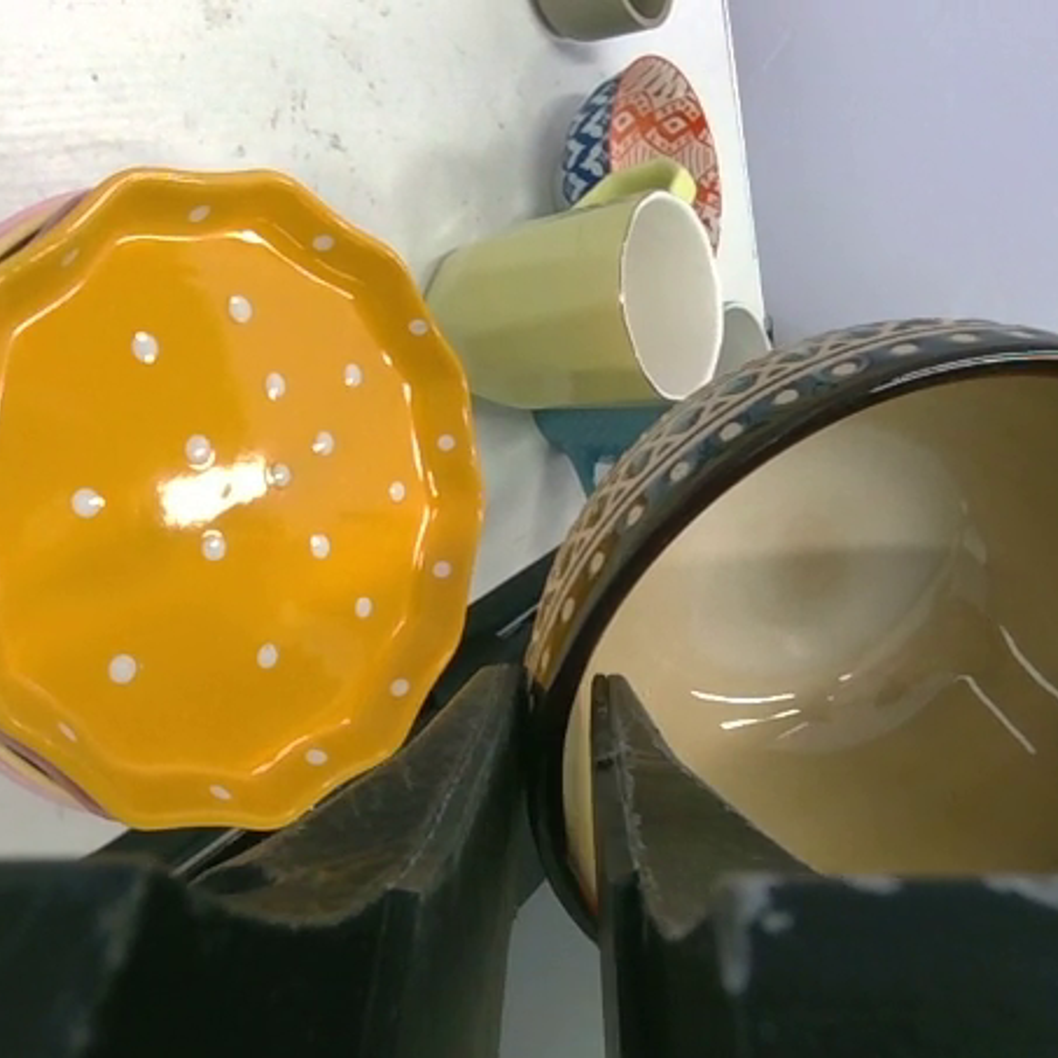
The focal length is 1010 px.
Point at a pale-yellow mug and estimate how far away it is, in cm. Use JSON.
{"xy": [573, 302], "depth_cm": 38.3}
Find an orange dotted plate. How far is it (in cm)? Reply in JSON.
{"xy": [202, 477], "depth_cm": 30.0}
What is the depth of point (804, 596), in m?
0.18
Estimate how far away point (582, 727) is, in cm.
13.8
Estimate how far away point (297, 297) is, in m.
0.32
